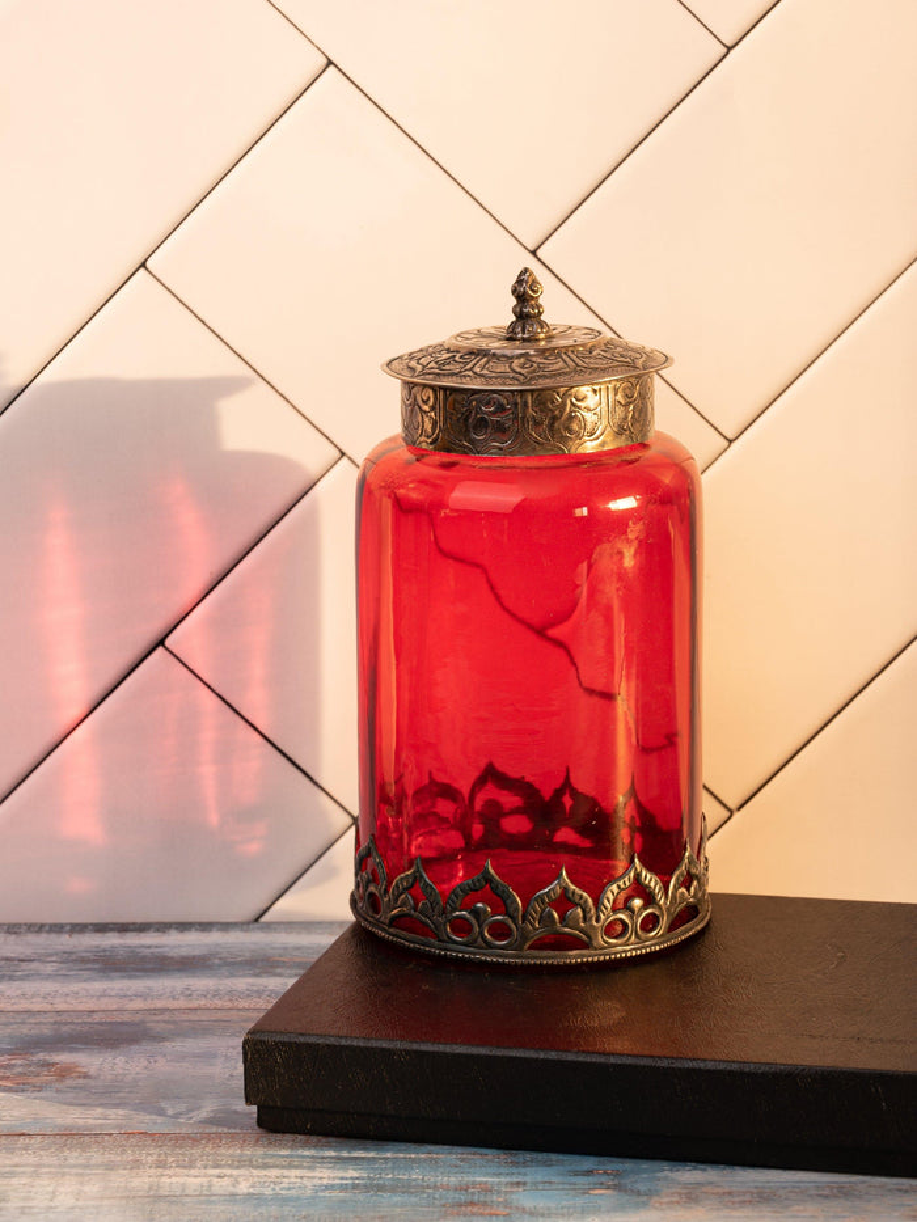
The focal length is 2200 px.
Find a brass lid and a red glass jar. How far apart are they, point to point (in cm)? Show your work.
Brass lid: at (527, 388), depth ≈ 68.2 cm
Red glass jar: at (527, 654), depth ≈ 70.8 cm
Gap in the image plane ≈ 8.3 cm
Depth gap = 70.8 − 68.2 = 2.6 cm
Straight-line distance = √(gap in the image plane² + depth gap²) = √(8.3² + 2.6²) = 8.7 cm
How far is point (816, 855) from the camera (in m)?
0.83
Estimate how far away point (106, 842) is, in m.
0.84
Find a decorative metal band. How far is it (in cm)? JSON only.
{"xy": [539, 917], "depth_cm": 70.4}
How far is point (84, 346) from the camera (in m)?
0.81
